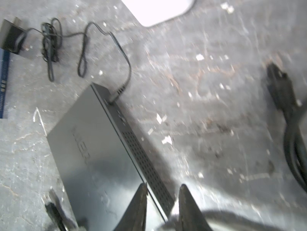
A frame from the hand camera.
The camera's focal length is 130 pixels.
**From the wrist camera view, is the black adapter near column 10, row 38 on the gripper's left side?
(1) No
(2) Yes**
2

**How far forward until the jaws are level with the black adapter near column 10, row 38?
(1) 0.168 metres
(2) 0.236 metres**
2

